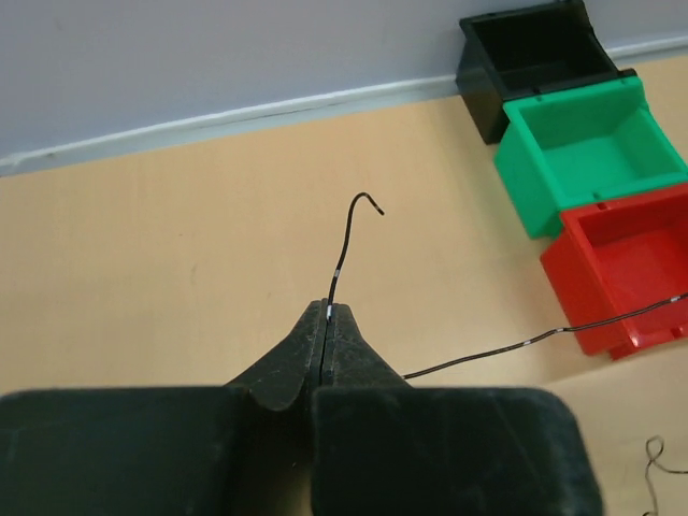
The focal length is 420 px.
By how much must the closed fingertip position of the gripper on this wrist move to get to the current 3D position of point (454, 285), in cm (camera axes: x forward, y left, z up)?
(25.0, -10.7, -0.4)

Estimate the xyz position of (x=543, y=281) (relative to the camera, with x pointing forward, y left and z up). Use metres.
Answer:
(0.401, -0.188, -0.016)

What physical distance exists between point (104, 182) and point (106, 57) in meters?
0.124

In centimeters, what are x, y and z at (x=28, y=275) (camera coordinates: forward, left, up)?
(40.5, 31.0, -1.1)

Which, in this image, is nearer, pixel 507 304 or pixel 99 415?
pixel 99 415

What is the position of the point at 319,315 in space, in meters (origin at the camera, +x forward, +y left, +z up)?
(0.125, 0.008, -0.015)

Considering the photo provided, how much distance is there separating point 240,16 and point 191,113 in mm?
131

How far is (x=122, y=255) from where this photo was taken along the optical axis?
41.3 cm

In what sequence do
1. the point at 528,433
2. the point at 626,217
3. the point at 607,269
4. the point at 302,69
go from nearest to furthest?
1. the point at 528,433
2. the point at 626,217
3. the point at 607,269
4. the point at 302,69

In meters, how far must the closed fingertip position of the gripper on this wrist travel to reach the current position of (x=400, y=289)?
0.255

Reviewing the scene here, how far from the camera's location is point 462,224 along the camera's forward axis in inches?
16.77

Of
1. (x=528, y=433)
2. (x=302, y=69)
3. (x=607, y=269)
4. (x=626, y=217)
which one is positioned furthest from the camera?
(x=302, y=69)

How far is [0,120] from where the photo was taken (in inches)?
17.10

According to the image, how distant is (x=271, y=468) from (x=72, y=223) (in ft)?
1.537

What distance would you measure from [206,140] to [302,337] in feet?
1.389

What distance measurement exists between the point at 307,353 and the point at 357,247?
1.058ft

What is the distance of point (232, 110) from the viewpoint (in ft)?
1.598

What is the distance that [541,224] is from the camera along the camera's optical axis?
15.41 inches

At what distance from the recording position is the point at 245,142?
46.9 centimetres

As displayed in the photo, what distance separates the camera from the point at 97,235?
422 millimetres

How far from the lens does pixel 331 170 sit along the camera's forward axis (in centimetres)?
45.3

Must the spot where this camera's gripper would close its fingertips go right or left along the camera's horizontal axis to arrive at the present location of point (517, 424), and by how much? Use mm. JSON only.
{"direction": "right", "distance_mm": 19}

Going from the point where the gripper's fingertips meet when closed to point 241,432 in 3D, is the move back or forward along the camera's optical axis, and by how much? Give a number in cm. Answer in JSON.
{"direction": "back", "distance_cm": 10.9}

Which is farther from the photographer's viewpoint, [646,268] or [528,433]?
[646,268]

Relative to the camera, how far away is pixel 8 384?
1.194 ft

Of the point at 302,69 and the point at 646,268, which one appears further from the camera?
the point at 302,69

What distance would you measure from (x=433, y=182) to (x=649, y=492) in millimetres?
327
